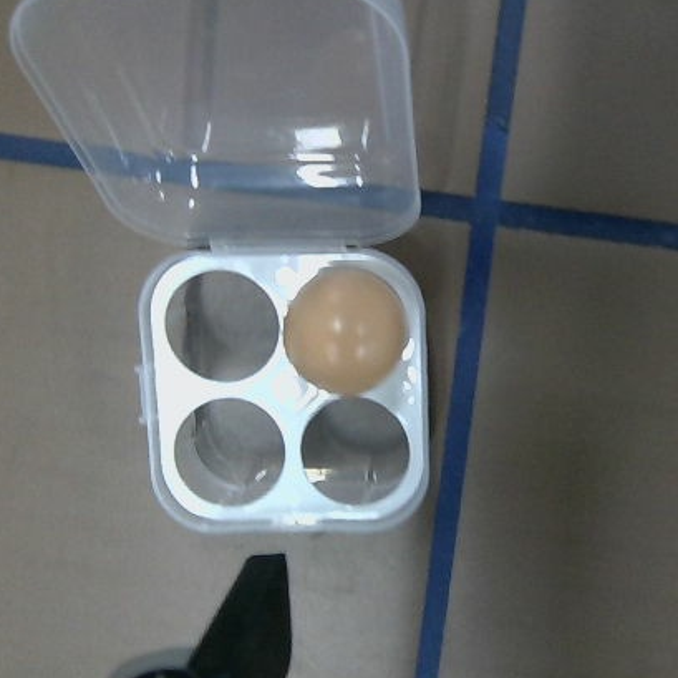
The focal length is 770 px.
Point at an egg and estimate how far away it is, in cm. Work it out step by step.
Location: (348, 330)
Edges: (308, 381), (384, 280)
Span in the image = √((384 − 308)² + (381 − 280)²) = 126 px
Physical span ≈ 4.2 cm
Distance from the camera = focal length × physical span ÷ span in the image = 770 × 4.2 ÷ 126 = 25.7 cm
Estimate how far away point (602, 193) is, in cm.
29.7
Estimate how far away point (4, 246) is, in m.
0.30
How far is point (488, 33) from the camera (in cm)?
28.9
